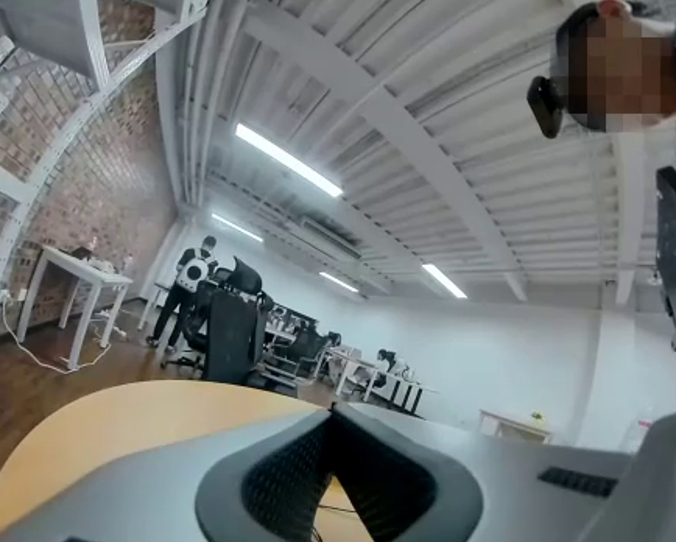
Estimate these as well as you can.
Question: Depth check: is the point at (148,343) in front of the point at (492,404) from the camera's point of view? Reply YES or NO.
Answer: YES

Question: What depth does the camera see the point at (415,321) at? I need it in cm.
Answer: 463 cm

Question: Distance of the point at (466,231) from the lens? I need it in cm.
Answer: 289 cm

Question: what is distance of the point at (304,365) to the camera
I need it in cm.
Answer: 265 cm

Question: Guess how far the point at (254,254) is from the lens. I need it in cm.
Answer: 442 cm

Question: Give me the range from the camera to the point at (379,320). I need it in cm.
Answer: 506 cm

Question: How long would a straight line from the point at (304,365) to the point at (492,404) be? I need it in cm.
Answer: 293 cm

